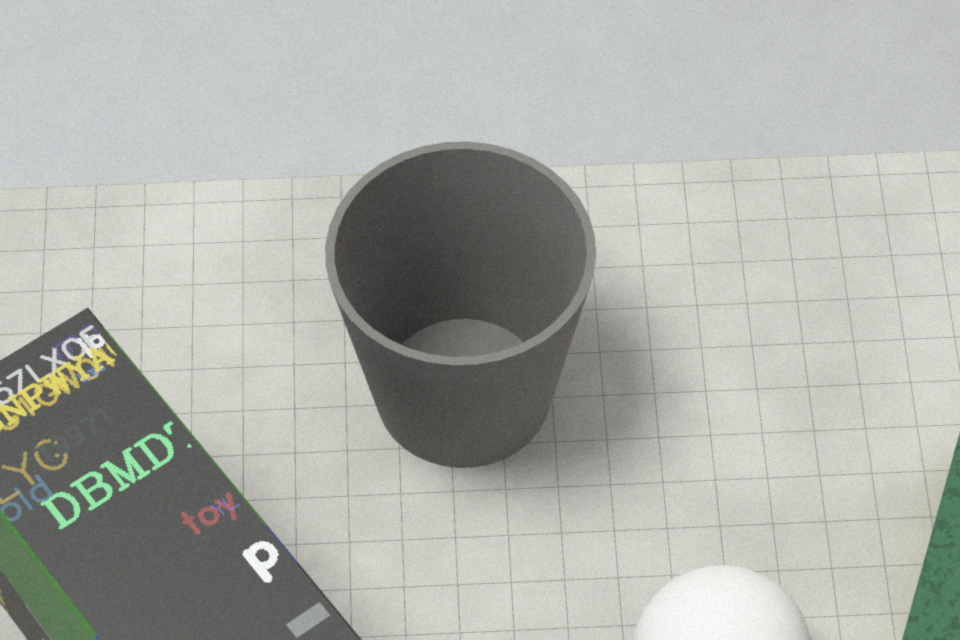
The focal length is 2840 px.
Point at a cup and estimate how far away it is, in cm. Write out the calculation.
Location: (461, 291)
Edge pixels: (420, 147), (531, 439)
Size in the image = √((531 − 420)² + (439 − 147)²) = 312 px
Physical size ≈ 10.8 cm
Depth = focal length × physical size ÷ size in the image = 2840 × 10.8 ÷ 312 = 98.3 cm
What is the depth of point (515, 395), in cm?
91.5
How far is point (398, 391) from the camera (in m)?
0.916
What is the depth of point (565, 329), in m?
0.897
